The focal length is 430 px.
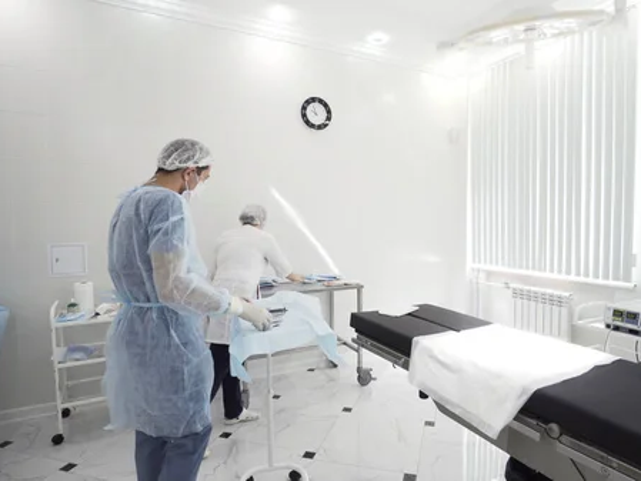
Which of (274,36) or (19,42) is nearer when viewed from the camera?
(19,42)

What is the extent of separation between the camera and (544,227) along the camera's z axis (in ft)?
12.0

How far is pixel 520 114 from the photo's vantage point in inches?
151

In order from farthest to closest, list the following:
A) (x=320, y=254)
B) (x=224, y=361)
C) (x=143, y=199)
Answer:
(x=320, y=254), (x=224, y=361), (x=143, y=199)

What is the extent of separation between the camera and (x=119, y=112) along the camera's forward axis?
10.5 feet

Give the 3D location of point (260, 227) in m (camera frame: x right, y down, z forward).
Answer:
(-0.41, -0.09, 3.06)

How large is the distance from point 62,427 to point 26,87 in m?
2.16

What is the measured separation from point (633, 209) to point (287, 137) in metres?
2.72

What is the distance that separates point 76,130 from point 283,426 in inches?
95.3

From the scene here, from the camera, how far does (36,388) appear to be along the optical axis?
10.2ft

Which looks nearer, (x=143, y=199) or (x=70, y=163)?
(x=143, y=199)

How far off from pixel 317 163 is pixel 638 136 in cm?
247

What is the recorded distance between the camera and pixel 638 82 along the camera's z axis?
2.88 meters

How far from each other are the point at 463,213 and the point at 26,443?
4047 millimetres

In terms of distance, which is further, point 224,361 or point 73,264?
point 73,264

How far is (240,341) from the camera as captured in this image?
1.92 m

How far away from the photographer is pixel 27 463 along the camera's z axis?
253 cm

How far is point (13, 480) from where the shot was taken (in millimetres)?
2364

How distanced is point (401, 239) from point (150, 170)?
2334 millimetres

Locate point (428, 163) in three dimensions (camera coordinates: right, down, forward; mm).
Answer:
(1124, -796, 4408)

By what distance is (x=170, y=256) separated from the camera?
1.49 meters

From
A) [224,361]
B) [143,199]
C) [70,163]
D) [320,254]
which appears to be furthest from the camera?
[320,254]

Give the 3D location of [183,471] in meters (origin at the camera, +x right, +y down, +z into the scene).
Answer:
(-0.47, 0.81, 1.57)
